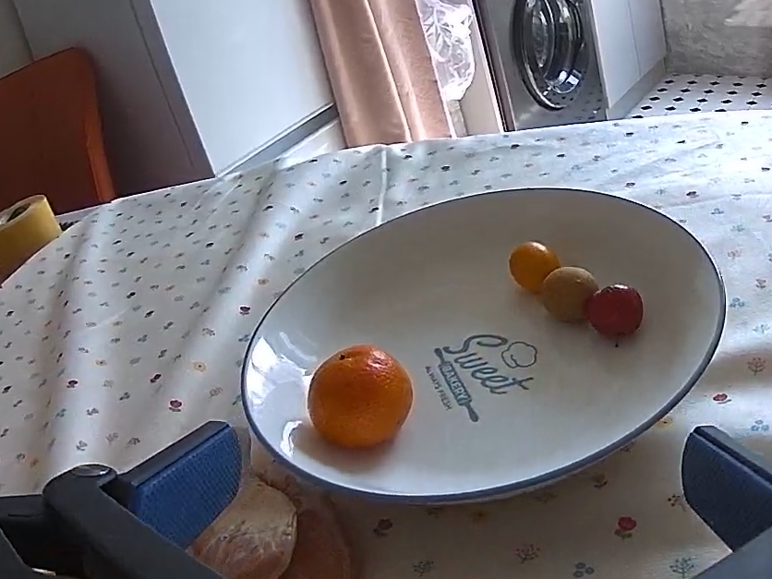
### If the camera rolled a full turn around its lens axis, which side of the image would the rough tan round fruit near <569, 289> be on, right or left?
right

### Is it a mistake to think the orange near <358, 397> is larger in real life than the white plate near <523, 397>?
yes

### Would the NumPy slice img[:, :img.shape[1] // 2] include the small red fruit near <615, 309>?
no

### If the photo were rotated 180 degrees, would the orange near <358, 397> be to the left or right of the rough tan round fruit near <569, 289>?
right

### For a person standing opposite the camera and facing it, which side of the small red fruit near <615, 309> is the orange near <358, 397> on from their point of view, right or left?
right

